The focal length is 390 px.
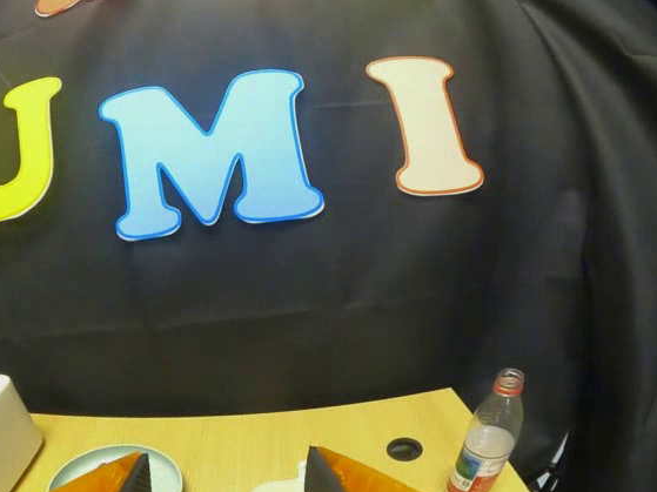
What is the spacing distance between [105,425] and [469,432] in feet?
1.84

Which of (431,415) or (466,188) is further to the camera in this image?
(466,188)

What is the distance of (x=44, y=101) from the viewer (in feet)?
1.61

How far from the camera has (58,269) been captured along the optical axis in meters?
0.52

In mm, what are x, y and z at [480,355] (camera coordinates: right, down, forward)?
(319, 229, 691)

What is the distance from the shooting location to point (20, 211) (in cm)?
49.9

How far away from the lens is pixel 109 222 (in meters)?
0.54

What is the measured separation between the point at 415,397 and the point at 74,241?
25.81 inches

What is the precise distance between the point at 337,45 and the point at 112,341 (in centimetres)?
72.5

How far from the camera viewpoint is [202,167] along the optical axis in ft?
1.84

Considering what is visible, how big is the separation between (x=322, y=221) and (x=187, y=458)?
18.15 inches

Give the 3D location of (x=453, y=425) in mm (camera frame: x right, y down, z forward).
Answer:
(212, 294, 499)

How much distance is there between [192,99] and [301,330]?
1.556 feet

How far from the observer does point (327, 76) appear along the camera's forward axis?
0.59 meters

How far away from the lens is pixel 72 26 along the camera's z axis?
1.595 ft

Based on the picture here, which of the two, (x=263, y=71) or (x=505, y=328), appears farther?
(x=505, y=328)

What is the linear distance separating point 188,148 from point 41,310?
1.398ft

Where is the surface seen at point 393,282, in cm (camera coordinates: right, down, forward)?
(11.1, 6.6, 63.2)

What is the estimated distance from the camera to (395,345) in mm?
649

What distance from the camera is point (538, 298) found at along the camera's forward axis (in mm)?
628

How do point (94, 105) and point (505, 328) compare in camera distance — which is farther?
point (505, 328)
